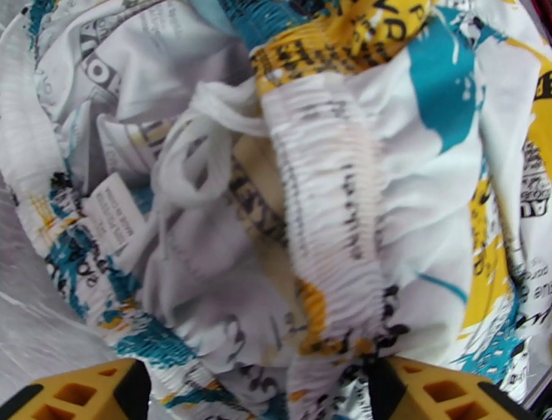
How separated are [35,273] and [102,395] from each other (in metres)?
0.087

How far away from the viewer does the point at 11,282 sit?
0.105m

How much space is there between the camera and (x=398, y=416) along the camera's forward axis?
0.060 m

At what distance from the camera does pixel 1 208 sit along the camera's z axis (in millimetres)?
103

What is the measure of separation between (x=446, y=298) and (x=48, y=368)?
6.80 inches

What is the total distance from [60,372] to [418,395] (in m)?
0.153

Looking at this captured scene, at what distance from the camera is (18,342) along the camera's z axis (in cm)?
10.4

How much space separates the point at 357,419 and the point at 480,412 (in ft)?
0.140

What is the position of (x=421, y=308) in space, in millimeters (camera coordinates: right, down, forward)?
(41, 27, 78)

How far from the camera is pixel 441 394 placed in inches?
2.52

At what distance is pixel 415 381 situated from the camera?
0.067m

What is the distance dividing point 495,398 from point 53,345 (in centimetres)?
17.3

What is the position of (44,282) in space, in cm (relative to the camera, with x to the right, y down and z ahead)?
(-10.4, 3.2, 11.1)

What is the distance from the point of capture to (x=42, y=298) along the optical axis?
110 mm

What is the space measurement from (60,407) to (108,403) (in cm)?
1.3

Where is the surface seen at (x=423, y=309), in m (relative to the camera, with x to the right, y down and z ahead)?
(0.041, 0.027, 0.078)

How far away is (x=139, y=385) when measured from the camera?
2.73 inches

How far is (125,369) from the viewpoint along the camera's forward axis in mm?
74
